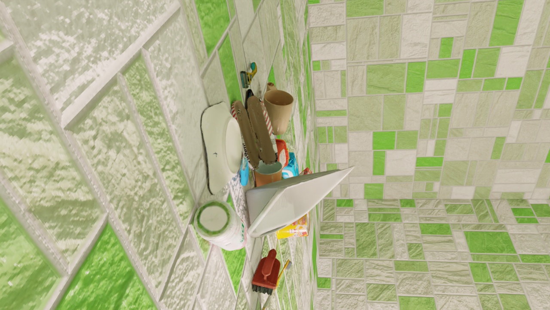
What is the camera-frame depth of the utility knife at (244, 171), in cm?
84.5
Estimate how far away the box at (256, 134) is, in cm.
88.4
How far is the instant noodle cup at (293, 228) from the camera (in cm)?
140.8
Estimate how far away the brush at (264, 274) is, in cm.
107.1
